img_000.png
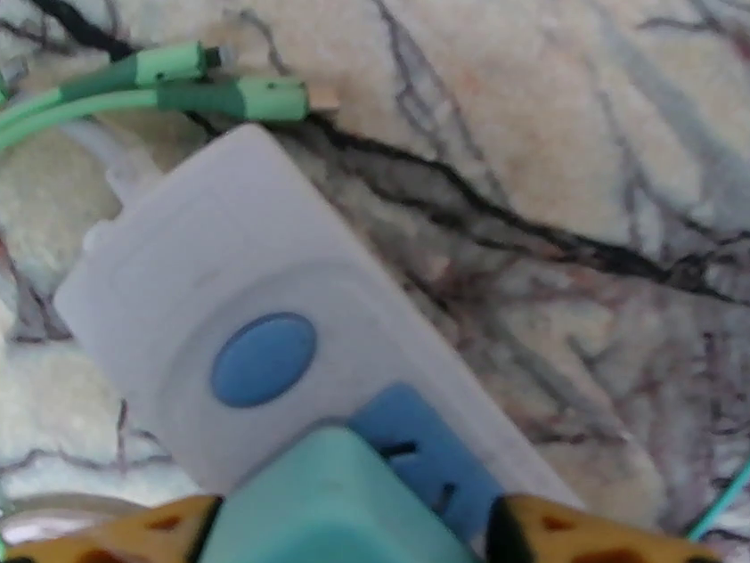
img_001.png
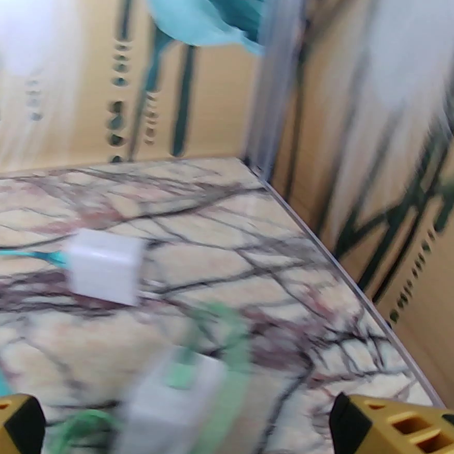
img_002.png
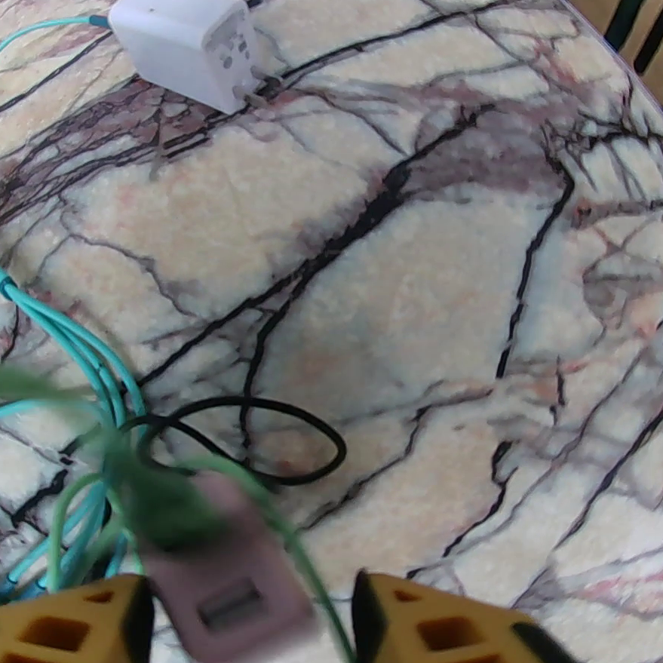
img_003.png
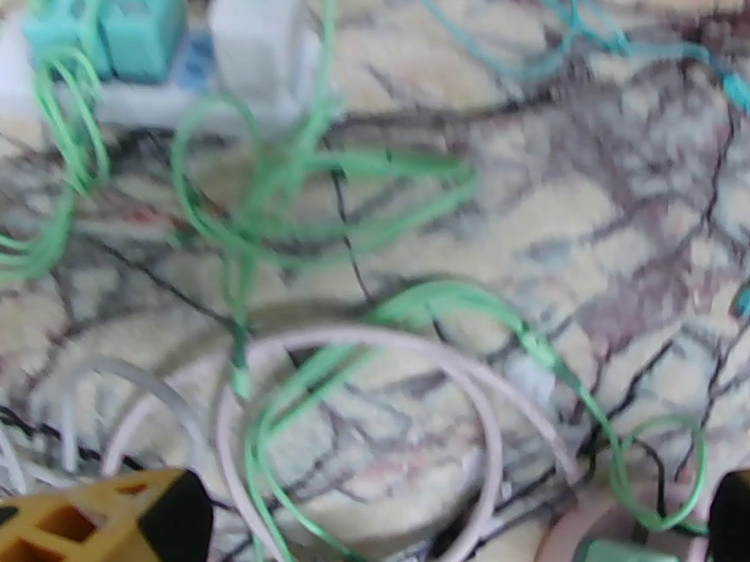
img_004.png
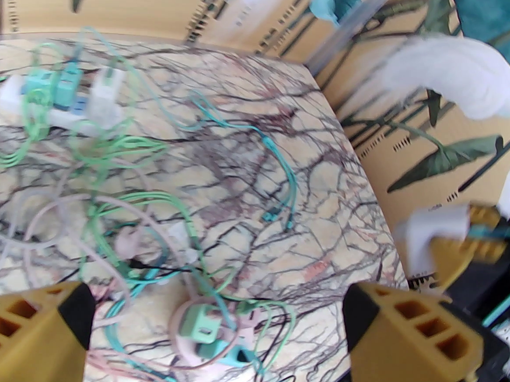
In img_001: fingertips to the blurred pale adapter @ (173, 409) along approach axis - 2cm
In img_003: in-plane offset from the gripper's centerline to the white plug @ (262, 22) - 6cm to the left, 6cm up
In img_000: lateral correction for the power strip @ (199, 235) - left
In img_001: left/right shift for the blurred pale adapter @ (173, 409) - 1cm to the left
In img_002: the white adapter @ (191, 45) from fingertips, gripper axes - 3cm to the left, 9cm up, 13cm forward
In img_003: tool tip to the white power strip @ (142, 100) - 22cm
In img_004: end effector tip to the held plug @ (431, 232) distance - 17cm
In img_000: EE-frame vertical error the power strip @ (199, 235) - 4cm up
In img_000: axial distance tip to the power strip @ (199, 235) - 3cm
